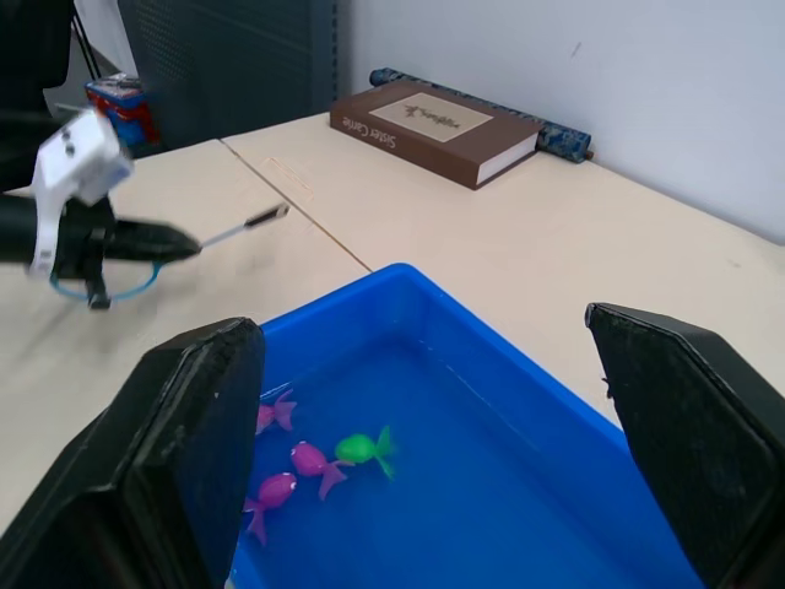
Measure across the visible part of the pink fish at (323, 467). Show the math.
Physical span: about 3.3 cm
Edges: (299, 442), (338, 483)
Apparent span = sqrt((338 - 299)^2 + (483 - 442)^2) = 57 px
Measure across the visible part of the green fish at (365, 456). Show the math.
Physical span: about 3.2 cm
Edges: (344, 460), (393, 451)
Apparent span = sqrt((393 - 344)^2 + (460 - 451)^2) = 50 px
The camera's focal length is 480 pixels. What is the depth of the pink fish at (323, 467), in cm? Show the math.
Depth = focal length * physical span / apparent span = 480 * 3.3 / 57 = 27.8 cm
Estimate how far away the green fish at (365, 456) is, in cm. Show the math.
Depth = focal length * physical span / apparent span = 480 * 3.2 / 50 = 30.7 cm
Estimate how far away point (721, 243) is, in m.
0.529
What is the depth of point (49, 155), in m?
0.284
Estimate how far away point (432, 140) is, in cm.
62.6
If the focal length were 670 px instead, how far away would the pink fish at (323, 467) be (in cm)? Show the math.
Depth = focal length * physical span / apparent span = 670 * 3.3 / 57 = 38.8 cm
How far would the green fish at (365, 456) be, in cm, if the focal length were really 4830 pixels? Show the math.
Depth = focal length * physical span / apparent span = 4830 * 3.2 / 50 = 309.1 cm
